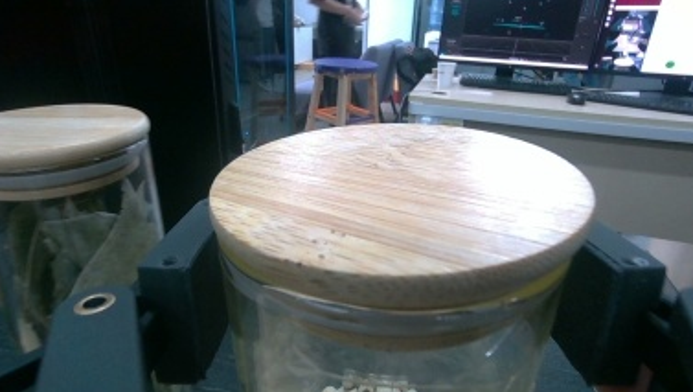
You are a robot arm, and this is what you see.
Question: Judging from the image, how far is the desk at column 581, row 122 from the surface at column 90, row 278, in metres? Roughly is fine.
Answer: 1.41 metres

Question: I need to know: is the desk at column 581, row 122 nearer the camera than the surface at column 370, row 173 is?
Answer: No

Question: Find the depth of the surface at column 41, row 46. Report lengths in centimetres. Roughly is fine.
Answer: 112 centimetres.

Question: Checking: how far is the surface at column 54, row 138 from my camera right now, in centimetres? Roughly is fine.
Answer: Roughly 15 centimetres from the viewpoint.

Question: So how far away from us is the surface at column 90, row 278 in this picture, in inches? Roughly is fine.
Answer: About 6 inches from the camera.

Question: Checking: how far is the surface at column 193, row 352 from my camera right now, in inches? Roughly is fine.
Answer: Approximately 3 inches.

